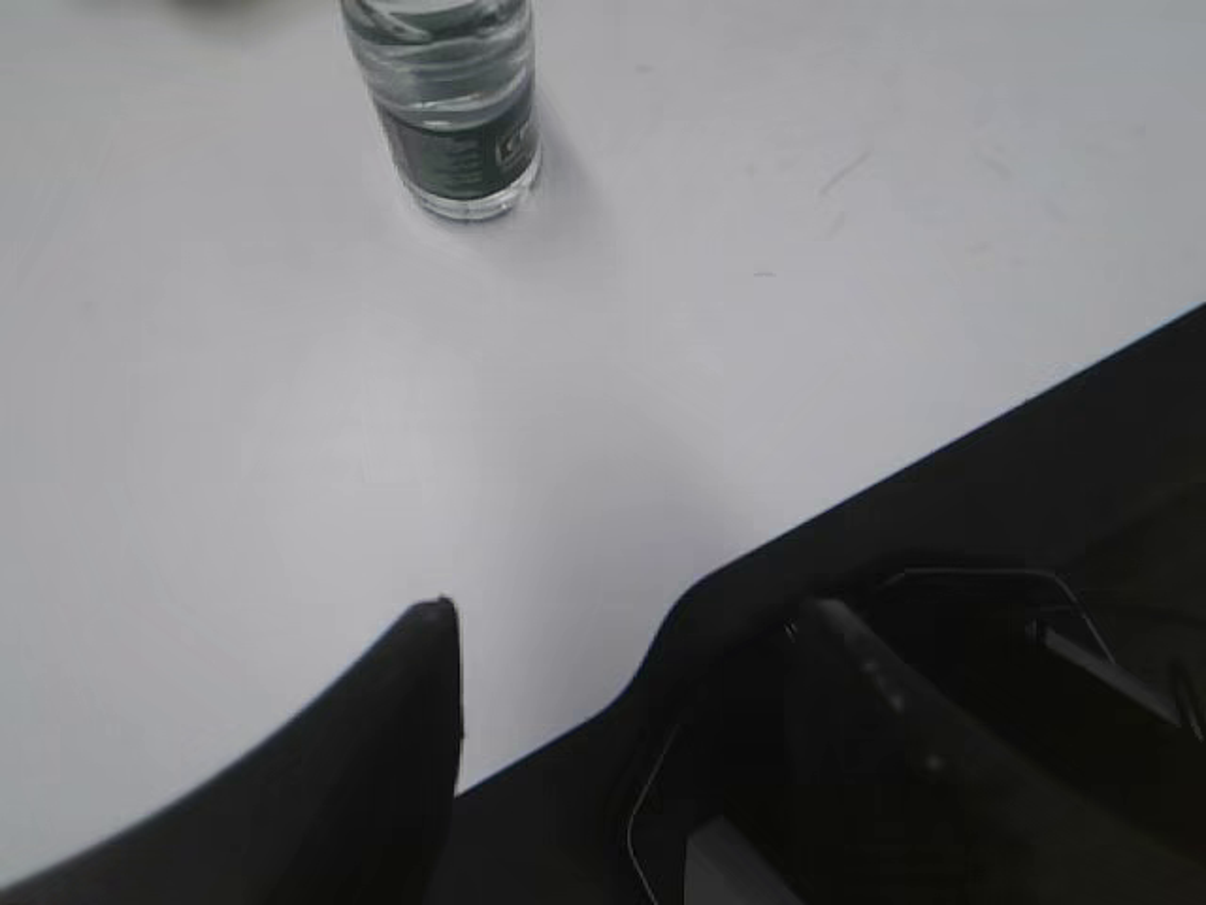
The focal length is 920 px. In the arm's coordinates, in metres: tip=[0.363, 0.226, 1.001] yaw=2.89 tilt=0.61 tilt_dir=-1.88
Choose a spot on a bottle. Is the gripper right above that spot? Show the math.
Bottle: at (445, 65)
Going straight down, the gripper lands at: (585, 662)
Offset right in the picture ≈ -0.047 m
Offset up in the picture ≈ 0.177 m
Picture right, in the arm's axes = (cos(yaw), sin(yaw)) = (cos(2.89), sin(2.89)) = (-0.969, 0.249)
Picture up, in the arm's axes = (-sin(yaw), cos(yaw)) = (-0.249, -0.969)
Move = offset right × picture right + offset up × picture up = -0.047 × (-0.969, 0.249) + 0.177 × (-0.249, -0.969) = (0.001, -0.183) m
Goal = tip + move = (0.363, 0.226) + (0.001, -0.183) = (0.364, 0.043) m
Distance to move = √(0.001² + (-0.183)²) = 0.183 m
Lined up (within 0.02 m)? 0.183 ≥ 0.02, so no
